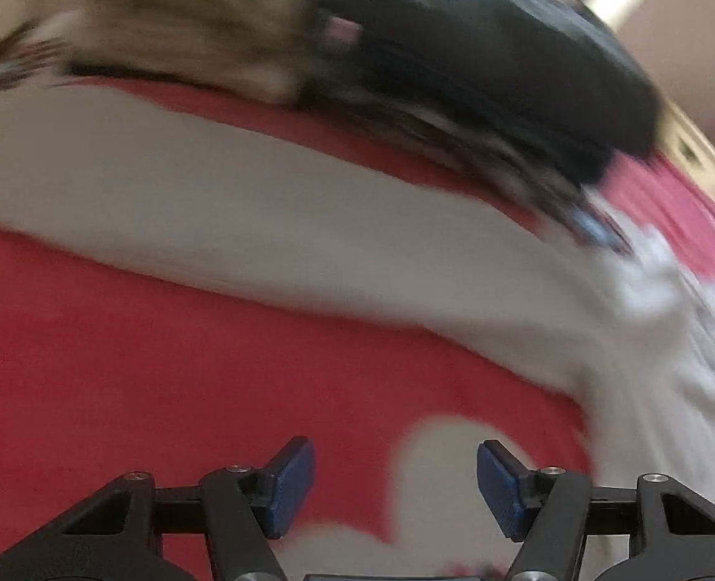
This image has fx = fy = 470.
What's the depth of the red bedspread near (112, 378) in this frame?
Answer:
The depth is 6.8 in.
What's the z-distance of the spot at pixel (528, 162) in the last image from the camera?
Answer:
The camera is 14.2 in from the spot at pixel (528, 162) in the last image.
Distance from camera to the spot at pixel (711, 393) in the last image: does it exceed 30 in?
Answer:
nope
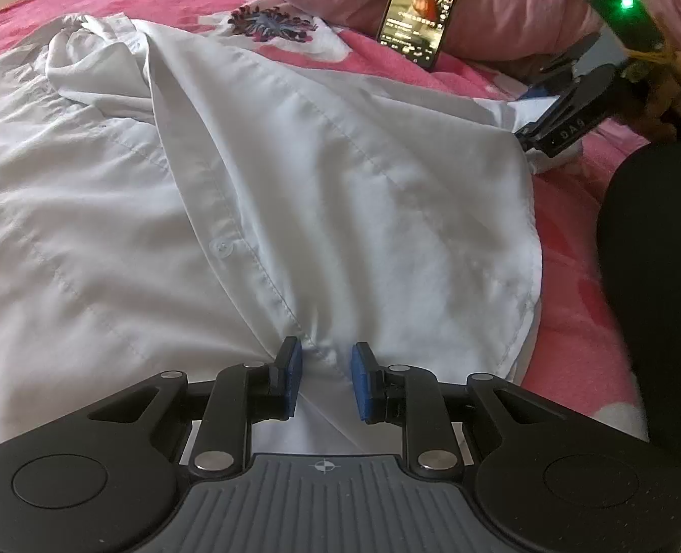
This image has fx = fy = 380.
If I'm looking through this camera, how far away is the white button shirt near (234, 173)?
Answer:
That's 7.3 in.
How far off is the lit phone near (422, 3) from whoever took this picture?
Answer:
Maybe 13.5 in.
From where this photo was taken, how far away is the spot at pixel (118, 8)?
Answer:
It's roughly 16.2 in from the lens.
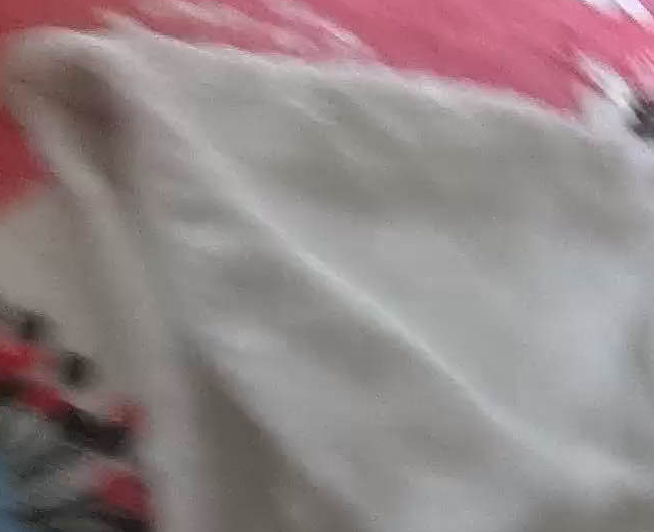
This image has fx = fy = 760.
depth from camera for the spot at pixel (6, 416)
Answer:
The spot at pixel (6, 416) sits about 6.4 in away.
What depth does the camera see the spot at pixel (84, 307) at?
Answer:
Its depth is about 7.6 in.
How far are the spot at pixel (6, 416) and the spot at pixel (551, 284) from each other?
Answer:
7.4 in
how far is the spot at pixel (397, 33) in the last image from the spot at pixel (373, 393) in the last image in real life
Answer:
About 10.0 in apart.
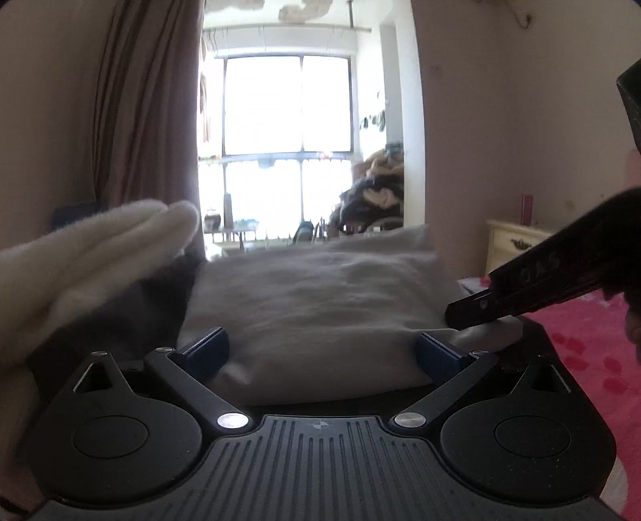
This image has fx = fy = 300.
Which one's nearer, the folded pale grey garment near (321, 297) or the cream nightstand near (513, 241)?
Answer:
The folded pale grey garment, by the look of it.
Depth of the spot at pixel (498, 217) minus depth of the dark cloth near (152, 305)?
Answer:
by 56.1 in
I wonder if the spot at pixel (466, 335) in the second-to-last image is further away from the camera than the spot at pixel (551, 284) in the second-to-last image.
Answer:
nope
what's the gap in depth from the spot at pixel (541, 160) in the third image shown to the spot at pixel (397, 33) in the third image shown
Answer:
by 3.4 in
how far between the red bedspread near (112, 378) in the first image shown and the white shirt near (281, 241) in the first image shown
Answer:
4.2 in
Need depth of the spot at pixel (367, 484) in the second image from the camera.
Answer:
About 2.3 in from the camera.
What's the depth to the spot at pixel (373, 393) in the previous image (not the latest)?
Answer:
The spot at pixel (373, 393) in the previous image (not the latest) sits about 7.5 in away.
